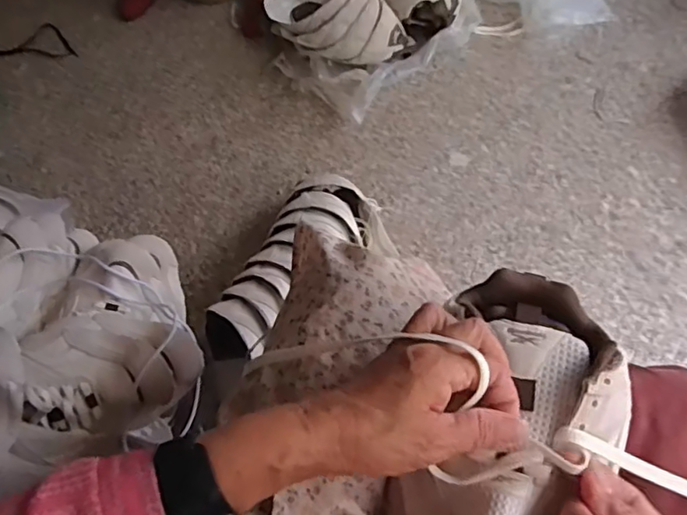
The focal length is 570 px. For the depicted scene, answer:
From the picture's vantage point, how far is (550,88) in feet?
3.673

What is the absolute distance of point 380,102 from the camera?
1.095 meters

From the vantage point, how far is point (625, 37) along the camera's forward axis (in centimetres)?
118.6

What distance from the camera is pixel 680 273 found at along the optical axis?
92.1 cm

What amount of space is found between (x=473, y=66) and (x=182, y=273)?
0.703m

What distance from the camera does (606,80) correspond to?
1.130 meters

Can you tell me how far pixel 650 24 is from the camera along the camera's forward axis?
1198 millimetres

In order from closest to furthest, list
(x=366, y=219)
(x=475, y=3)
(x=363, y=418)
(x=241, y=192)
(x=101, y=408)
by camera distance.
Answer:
(x=363, y=418)
(x=101, y=408)
(x=366, y=219)
(x=241, y=192)
(x=475, y=3)

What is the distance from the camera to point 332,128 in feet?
3.532

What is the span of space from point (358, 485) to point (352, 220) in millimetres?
521

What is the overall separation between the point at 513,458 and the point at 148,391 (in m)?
0.379

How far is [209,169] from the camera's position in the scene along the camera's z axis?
101.8 centimetres

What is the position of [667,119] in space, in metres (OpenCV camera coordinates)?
(0.560, -0.246, 1.070)

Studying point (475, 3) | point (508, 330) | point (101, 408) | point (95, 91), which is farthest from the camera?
point (475, 3)

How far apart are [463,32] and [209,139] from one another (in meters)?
0.571

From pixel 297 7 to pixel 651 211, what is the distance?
0.753 meters

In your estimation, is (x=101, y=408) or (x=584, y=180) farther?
(x=584, y=180)

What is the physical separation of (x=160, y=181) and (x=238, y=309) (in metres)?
0.387

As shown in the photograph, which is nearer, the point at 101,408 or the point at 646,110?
the point at 101,408

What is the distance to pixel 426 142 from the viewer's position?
1059 millimetres

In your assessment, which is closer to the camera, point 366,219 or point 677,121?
point 366,219

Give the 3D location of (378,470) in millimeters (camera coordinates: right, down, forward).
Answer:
(16, 113, 311)

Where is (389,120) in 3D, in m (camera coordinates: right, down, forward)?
(0.082, -0.261, 1.083)
